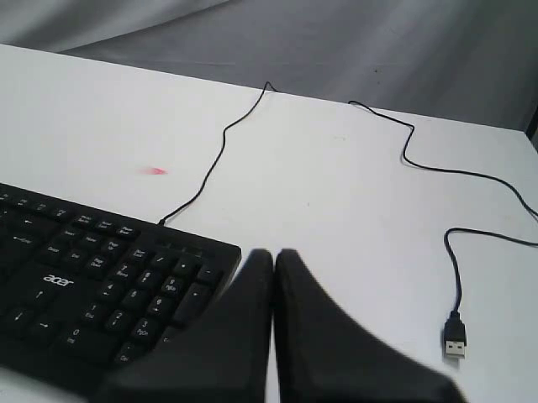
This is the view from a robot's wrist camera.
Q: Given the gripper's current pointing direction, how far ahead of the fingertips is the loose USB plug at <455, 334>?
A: The loose USB plug at <455, 334>: 6 inches.
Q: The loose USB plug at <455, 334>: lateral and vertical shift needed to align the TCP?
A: About 6 inches to the right and 6 inches down.
